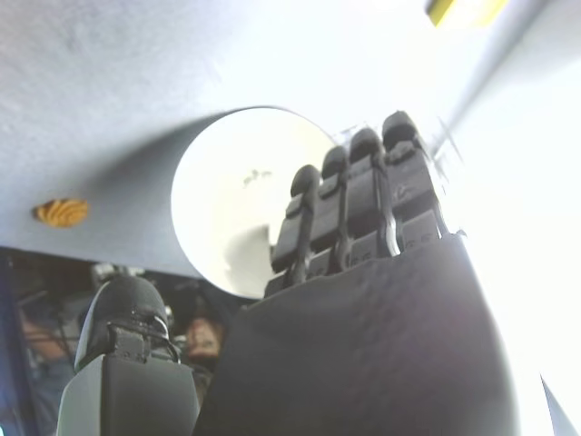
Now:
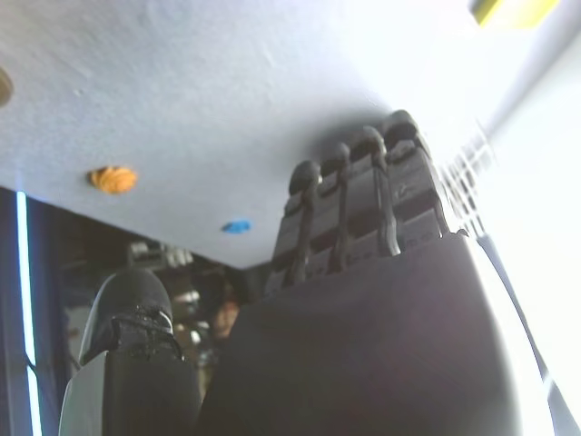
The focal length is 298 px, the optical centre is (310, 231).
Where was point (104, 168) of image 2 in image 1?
[51, 202]
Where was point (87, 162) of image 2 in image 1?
[30, 198]
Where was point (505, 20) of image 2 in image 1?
[458, 21]
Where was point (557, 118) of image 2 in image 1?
[513, 110]
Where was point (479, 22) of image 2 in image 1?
[436, 23]
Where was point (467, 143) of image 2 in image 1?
[430, 139]
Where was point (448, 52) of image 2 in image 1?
[406, 54]
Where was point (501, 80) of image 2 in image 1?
[458, 77]
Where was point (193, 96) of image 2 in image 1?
[142, 119]
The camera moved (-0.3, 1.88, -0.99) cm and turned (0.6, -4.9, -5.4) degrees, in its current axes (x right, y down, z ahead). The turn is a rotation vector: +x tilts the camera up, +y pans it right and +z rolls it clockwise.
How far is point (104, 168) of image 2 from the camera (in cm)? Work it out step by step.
In image 1: (51, 202)
Lens distortion: small
Without the rotation = (51, 202) rotated by (-0.6, 4.9, 5.4) degrees = (96, 185)
Disparity in y = 185 - 168 = 17 px
Pixels from centre = 185 - 231 = -46 px
Depth = (focal length · move down - pixels from centre · move ahead) / disparity = (298 · 1.88 - (-46) · (-0.99)) / 17 = (560.24 - 45.54) / 17 = 514.7 / 17 = 30.3 cm
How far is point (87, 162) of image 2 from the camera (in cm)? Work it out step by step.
In image 1: (30, 198)
Lens distortion: small
Without the rotation = (30, 198) rotated by (-0.6, 4.9, 5.4) degrees = (79, 180)
Disparity in y = 180 - 162 = 18 px
Pixels from centre = 180 - 231 = -51 px
Depth = (focal length · move down - pixels from centre · move ahead) / disparity = (298 · 1.88 - (-51) · (-0.99)) / 18 = (560.24 - 50.49) / 18 = 509.75 / 18 = 28.3 cm
